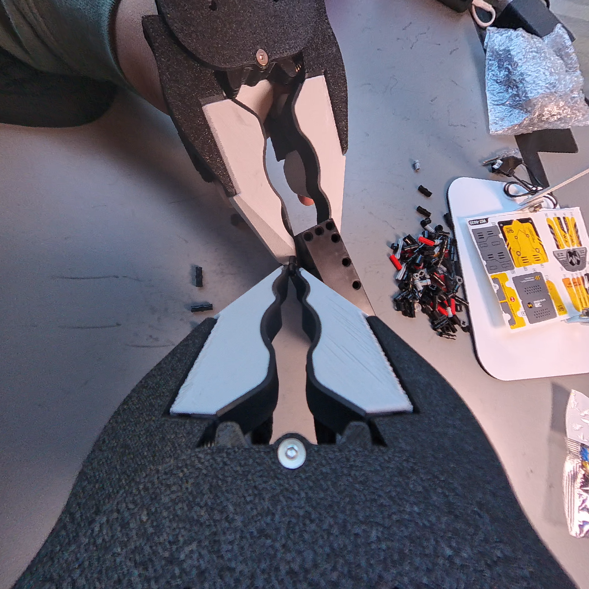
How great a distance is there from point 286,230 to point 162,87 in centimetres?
8.4

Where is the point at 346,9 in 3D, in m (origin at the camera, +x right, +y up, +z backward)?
(0.064, 0.354, -0.306)

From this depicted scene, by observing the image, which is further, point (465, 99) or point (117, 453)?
point (465, 99)

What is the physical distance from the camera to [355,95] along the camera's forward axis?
282 millimetres

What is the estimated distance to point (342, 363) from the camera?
3.03 inches

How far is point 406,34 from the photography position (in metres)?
0.322

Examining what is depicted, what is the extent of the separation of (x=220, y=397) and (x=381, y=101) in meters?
0.358

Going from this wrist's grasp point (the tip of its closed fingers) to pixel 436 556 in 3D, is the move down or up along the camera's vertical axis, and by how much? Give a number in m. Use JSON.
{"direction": "down", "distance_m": 0.056}

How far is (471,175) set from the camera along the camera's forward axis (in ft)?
0.976

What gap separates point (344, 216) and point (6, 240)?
0.268m

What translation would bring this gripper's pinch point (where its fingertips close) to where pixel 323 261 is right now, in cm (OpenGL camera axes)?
(1.7, 0.5, 0.5)

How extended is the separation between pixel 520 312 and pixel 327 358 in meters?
0.284

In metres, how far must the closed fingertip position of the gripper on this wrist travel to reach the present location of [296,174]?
0.075

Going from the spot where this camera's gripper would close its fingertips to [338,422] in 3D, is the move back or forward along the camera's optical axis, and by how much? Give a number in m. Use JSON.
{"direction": "back", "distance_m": 0.082}

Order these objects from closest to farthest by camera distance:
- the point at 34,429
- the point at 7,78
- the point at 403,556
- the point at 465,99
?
1. the point at 403,556
2. the point at 34,429
3. the point at 7,78
4. the point at 465,99

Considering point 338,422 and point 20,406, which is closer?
point 338,422

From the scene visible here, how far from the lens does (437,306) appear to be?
237mm

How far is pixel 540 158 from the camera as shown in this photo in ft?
1.093

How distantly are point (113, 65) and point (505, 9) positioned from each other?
52.6 centimetres

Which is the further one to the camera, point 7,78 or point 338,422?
point 7,78

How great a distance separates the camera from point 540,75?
0.980 feet

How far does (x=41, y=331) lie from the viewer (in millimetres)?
171

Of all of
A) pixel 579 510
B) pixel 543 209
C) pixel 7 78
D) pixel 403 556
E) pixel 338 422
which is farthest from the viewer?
pixel 543 209

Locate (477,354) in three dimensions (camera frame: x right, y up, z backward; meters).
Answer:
(0.182, -0.060, -0.246)

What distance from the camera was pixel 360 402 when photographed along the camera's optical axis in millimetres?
66

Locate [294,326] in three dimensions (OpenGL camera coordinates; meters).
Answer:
(0.000, -0.028, -0.213)

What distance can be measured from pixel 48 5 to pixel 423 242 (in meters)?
0.319
